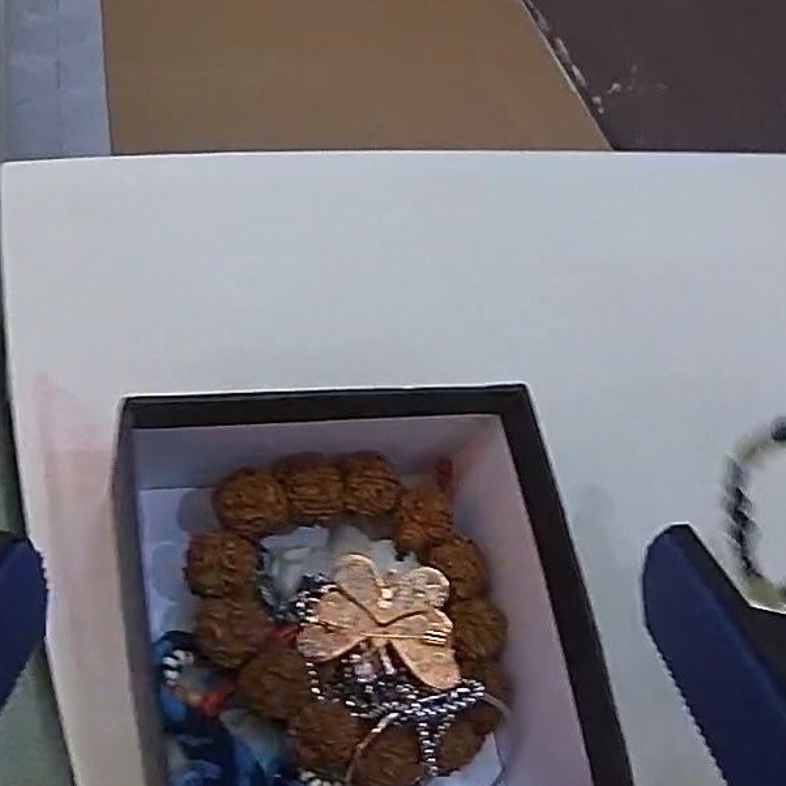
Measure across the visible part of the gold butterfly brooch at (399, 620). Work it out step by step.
Actual size ≈ 3.5 cm
Opposite edges: (314, 601), (451, 633)
Size in pixels = sqrt((451 - 314)^2 + (633 - 601)^2) = 141 px
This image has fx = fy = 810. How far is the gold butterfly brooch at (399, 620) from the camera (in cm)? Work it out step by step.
Distance = focal length * actual size / size in pixels = 810 * 3.5 / 141 = 20.1 cm
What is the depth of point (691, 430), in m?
0.29
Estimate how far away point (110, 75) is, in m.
0.93
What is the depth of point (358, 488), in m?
0.21
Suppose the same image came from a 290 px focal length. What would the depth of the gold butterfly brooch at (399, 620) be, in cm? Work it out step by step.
Distance = focal length * actual size / size in pixels = 290 * 3.5 / 141 = 7.2 cm
